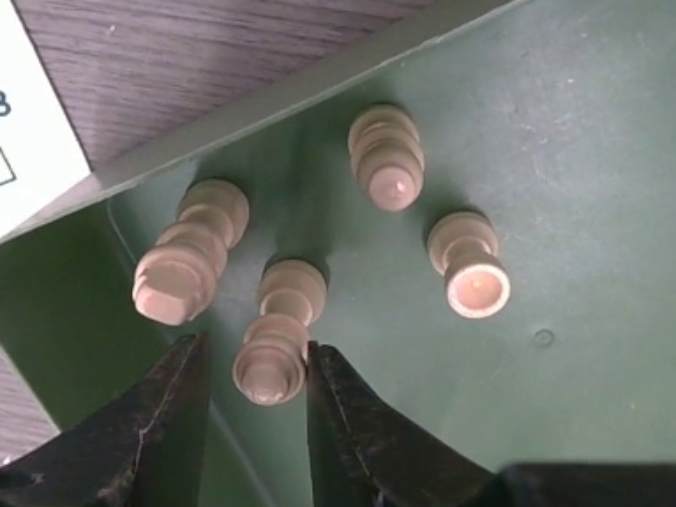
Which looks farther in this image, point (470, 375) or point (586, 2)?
point (470, 375)

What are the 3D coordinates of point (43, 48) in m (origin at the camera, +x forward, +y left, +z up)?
(0.163, 0.072, 0.050)

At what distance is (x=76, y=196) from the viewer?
0.412ft

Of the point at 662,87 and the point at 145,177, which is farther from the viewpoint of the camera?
the point at 662,87

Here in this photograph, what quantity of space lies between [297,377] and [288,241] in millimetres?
47

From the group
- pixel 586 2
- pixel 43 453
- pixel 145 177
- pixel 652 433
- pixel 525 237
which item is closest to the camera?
pixel 43 453

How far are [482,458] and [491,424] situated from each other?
1.2 cm

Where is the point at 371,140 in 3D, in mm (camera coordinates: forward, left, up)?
(143, -7, 23)

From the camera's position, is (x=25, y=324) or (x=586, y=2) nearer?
(x=25, y=324)

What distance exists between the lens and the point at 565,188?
172 millimetres

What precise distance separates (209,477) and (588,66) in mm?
139

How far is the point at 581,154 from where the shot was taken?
0.17 meters

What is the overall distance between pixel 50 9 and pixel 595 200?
138mm

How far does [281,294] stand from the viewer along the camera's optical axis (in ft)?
0.56

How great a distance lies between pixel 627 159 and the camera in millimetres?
169

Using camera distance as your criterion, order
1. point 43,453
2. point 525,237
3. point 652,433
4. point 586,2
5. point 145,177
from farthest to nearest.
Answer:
point 652,433, point 525,237, point 586,2, point 145,177, point 43,453

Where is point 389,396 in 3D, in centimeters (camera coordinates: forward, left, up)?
(19.6, -1.4, -4.0)

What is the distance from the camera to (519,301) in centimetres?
18.4

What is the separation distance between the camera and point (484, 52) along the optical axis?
0.526 ft

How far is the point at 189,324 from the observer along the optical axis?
0.19 meters

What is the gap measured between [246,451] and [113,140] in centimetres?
9.9

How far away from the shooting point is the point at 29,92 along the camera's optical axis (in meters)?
0.17

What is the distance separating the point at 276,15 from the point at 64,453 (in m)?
0.11
